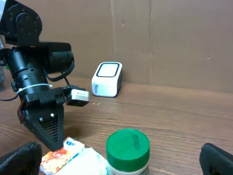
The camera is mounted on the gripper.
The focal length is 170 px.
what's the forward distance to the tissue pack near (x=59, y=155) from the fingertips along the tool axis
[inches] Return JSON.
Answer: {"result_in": 6}
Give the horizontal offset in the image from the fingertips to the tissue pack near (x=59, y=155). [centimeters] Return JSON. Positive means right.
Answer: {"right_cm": -12}
